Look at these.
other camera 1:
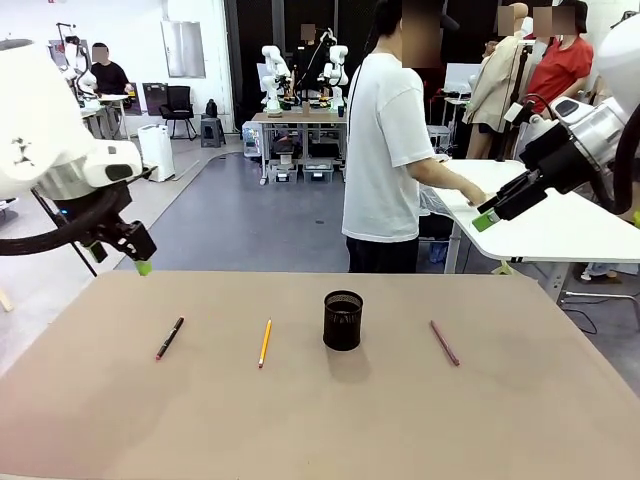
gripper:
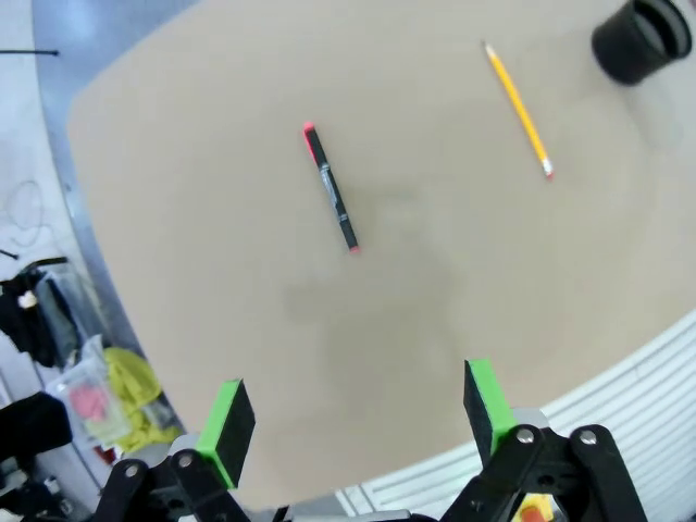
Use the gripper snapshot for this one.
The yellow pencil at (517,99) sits 36 cm from the camera.
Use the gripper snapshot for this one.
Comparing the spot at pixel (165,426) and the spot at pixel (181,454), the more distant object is the spot at pixel (165,426).
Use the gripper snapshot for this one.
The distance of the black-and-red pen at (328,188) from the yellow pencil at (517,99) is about 22 cm.
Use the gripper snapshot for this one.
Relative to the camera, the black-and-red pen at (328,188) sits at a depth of 38 cm.
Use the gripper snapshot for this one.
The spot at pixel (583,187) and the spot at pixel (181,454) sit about 42 cm from each other.
